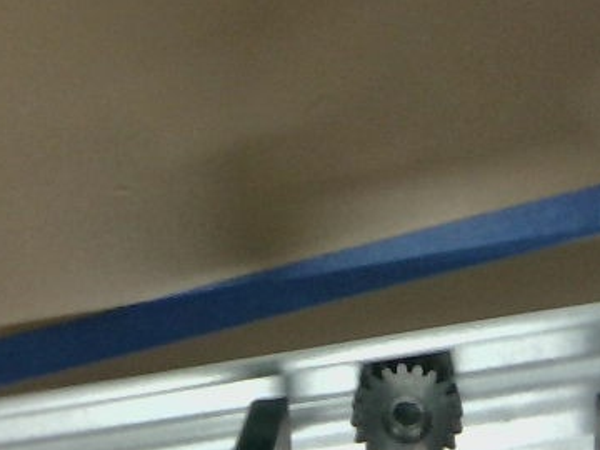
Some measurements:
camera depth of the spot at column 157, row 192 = 15.9cm.
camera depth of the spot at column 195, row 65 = 15.2cm.
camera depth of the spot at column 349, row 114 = 15.1cm.
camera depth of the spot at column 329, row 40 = 14.8cm.
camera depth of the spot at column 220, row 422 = 16.6cm.
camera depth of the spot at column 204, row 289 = 16.3cm.
